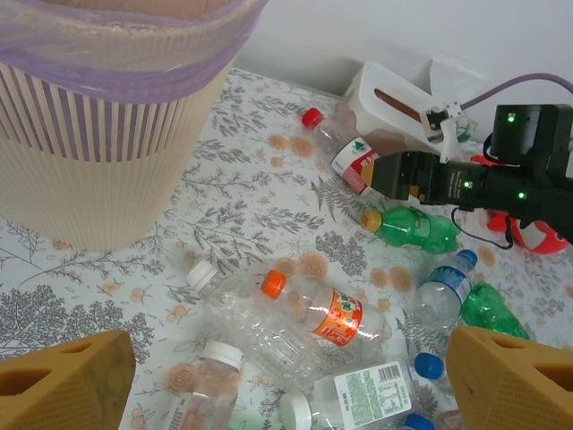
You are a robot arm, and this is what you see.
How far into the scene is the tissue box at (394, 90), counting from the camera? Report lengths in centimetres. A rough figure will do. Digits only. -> 57
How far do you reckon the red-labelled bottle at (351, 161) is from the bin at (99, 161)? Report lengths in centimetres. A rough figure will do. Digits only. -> 36
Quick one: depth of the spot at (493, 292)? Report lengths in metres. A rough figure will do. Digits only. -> 0.52
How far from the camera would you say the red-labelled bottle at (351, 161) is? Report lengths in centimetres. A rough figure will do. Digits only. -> 50
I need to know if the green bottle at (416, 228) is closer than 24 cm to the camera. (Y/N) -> N.
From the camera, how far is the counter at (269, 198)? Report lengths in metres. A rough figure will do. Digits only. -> 0.49
